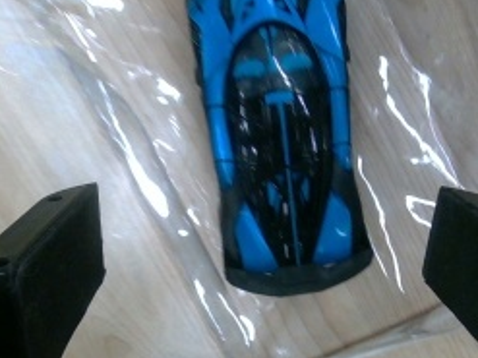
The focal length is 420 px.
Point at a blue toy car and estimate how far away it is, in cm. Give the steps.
Pixel: (266, 4)
Edges: (209, 133), (349, 115)
Span in pixels = √((349 - 209)² + (133 - 115)²) = 141 px
True span ≈ 6.2 cm
Depth = focal length · true span / span in pixels = 420 · 6.2 / 141 = 18.5 cm
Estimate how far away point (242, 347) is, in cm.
24.0
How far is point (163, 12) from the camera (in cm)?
19.7
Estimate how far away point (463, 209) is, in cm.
8.6
